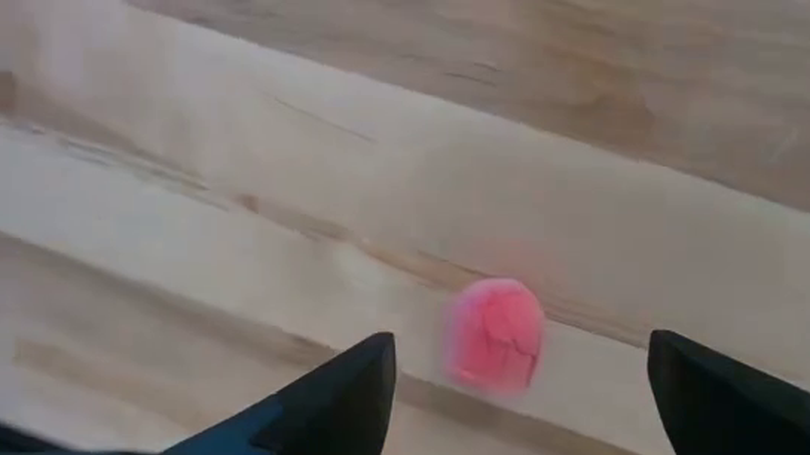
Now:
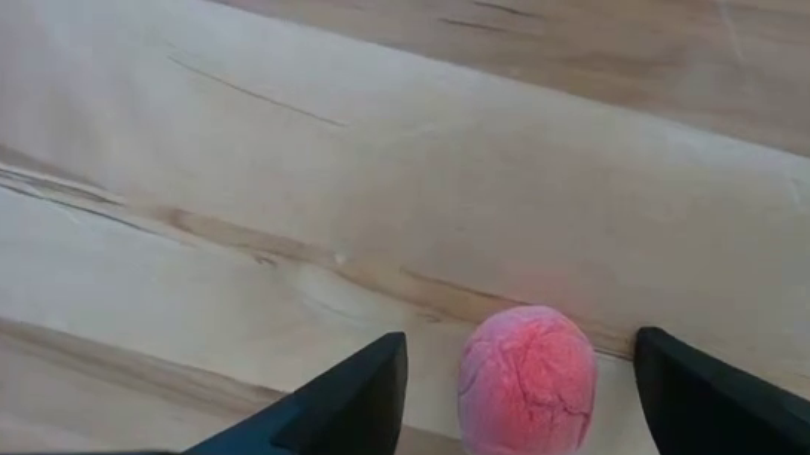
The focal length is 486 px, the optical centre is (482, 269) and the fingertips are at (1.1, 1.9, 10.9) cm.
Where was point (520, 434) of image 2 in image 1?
[481, 365]
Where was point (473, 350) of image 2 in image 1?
[454, 308]
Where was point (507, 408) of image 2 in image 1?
[472, 345]
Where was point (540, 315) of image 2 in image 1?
[504, 282]
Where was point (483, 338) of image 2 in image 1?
[463, 300]
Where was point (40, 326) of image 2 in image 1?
[138, 280]
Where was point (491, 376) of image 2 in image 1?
[464, 326]
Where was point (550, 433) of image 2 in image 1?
[504, 365]
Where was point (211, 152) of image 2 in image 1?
[279, 158]
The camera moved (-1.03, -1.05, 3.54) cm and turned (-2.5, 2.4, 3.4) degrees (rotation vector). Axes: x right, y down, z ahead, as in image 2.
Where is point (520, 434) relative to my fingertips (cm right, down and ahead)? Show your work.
Match in image 1: (481, 365)
Lens distortion: small
Corrected for the turn = (481, 365) rotated by (2.5, -2.4, -3.4) degrees = (466, 344)
Parallax in y = 344 - 434 = -90 px
Pixels from centre = 344 - 269 = 75 px
Depth = (focal length * move down - pixels from centre * move ahead) / parallax = (486 * (-1.05) - 75 * 3.54) / (-90) = (-510.3 - 265.5) / (-90) = -775.8 / (-90) = 8.6 cm
Right of the camera = (x - centre x) * depth / focal length = (520 - 482) * 8.6 / 486 = 0.7 cm
Down from the camera = (y - centre y) * depth / focal length = (434 - 269) * 8.6 / 486 = 2.9 cm
Offset = (right, down, depth) - fingertips = (0.7, 2.9, 8.6) - (1.1, 1.9, 10.9) = (-0.4, 1.0, -2.3) cm
Between the fingers? maybe
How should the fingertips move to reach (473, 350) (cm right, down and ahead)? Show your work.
Match in image 1: (454, 308)
Lens distortion: small
Corrected for the turn = (454, 308) rotated by (2.5, -2.4, -3.4) degrees = (435, 289)
Parallax in y = 289 - 350 = -61 px
Pixels from centre = 289 - 269 = 20 px
Depth = (focal length * move down - pixels from centre * move ahead) / parallax = (486 * (-1.05) - 20 * 3.54) / (-61) = (-510.3 - 70.8) / (-61) = -581.1 / (-61) = 9.5 cm
Right of the camera = (x - centre x) * depth / focal length = (473 - 482) * 9.5 / 486 = -0.2 cm
Down from the camera = (y - centre y) * depth / focal length = (350 - 269) * 9.5 / 486 = 1.6 cm
Offset = (right, down, depth) - fingertips = (-0.2, 1.6, 9.5) - (1.1, 1.9, 10.9) = (-1.3, -0.3, -1.4) cm
Between the fingers? yes
